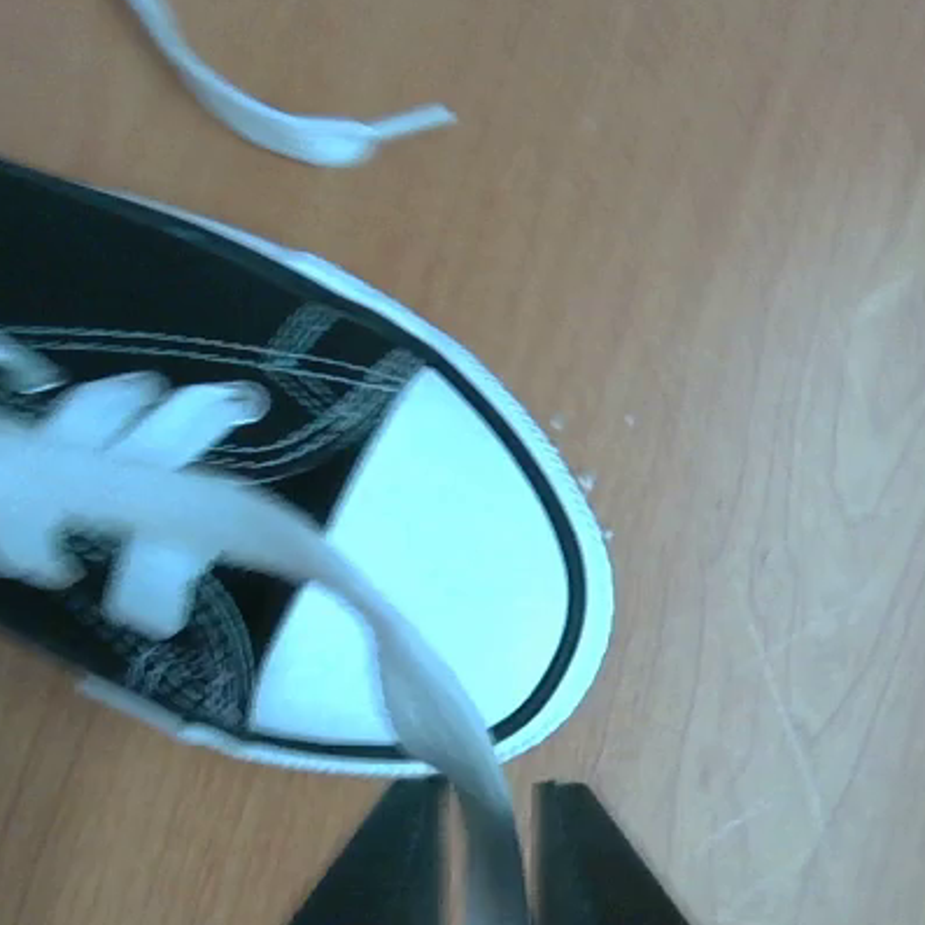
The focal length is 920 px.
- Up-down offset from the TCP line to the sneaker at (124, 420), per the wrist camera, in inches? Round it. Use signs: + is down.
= -1
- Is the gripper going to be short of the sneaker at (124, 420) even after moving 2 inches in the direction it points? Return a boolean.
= true
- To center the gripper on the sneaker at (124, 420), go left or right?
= left
